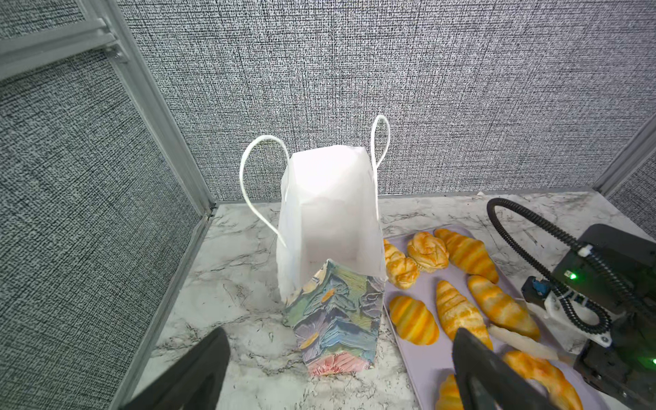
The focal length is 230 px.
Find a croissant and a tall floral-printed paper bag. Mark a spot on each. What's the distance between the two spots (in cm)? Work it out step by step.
Croissant: at (468, 254), depth ≈ 48.1 cm
Tall floral-printed paper bag: at (324, 181), depth ≈ 38.2 cm
Difference across the image ≈ 32.3 cm
Depth difference = 48.1 − 38.2 = 9.9 cm
Total distance = √(difference across the image² + depth difference²) = √(32.3² + 9.9²) = 33.8 cm
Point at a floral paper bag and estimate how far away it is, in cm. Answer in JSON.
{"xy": [333, 312], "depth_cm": 24.5}
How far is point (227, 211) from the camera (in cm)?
63.8
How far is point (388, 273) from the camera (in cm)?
46.8
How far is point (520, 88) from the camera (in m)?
0.526
